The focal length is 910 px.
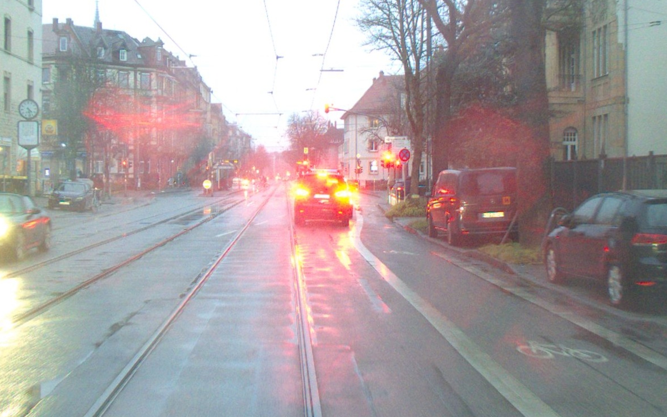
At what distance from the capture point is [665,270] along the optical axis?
37.4ft

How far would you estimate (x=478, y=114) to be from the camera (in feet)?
147

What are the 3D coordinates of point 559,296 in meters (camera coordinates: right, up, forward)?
(3.16, -1.17, 12.85)

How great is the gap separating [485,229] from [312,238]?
448cm

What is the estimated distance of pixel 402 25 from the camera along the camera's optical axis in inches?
1517

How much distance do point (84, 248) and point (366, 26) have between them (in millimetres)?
23974

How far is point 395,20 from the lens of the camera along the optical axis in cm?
4041

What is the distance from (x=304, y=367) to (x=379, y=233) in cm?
1986

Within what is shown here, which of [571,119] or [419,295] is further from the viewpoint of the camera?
[571,119]

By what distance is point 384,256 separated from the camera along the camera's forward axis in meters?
18.9

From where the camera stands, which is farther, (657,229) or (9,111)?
(9,111)

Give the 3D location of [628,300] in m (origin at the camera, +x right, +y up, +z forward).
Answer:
(3.78, -1.11, 11.81)

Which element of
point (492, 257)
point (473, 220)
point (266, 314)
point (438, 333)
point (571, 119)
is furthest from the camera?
point (571, 119)

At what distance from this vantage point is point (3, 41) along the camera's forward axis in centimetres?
5365

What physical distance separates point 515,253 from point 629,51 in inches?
1076

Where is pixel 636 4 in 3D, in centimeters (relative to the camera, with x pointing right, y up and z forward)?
(1382, 889, 4163)

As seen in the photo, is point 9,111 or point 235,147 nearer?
point 9,111

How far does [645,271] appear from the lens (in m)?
11.4

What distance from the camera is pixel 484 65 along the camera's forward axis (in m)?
43.6

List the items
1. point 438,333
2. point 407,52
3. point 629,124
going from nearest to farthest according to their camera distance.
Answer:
point 438,333
point 407,52
point 629,124

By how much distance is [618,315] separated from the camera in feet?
37.3

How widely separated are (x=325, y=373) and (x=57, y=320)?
3.90 meters

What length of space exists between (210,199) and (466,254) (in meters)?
52.9
